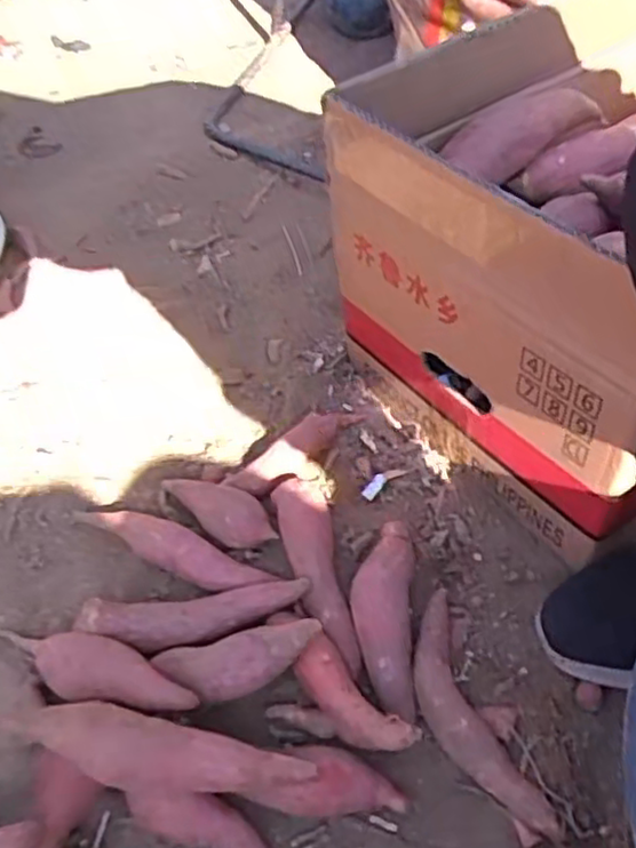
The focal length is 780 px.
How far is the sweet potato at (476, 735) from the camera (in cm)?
50.4
